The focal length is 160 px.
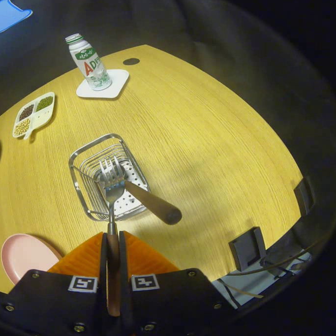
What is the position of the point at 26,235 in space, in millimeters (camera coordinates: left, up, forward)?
(238, -144, 178)

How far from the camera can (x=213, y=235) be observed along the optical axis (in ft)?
0.689

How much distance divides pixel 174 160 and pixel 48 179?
241mm

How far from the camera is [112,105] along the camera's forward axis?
317 millimetres

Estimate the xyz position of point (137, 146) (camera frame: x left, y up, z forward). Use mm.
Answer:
(52, 42, 273)

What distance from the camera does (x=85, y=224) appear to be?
216mm

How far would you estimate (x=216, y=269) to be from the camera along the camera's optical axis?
0.186 metres

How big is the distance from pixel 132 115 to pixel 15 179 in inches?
12.30

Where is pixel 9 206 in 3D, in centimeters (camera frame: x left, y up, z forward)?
(33.2, -10.2, 21.3)

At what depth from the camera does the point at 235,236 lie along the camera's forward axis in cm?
20.7

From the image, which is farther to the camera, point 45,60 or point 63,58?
point 63,58

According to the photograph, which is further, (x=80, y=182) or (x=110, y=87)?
(x=110, y=87)

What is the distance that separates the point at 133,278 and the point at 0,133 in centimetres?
61.0

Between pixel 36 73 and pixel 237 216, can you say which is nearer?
pixel 237 216

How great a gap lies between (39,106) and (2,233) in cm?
41.4

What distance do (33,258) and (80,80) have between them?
21.96 inches

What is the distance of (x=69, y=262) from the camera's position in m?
0.072

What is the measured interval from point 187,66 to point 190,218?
450mm

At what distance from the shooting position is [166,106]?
0.313 metres

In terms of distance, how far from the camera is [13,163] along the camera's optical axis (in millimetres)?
257

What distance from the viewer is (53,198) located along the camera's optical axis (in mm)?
230
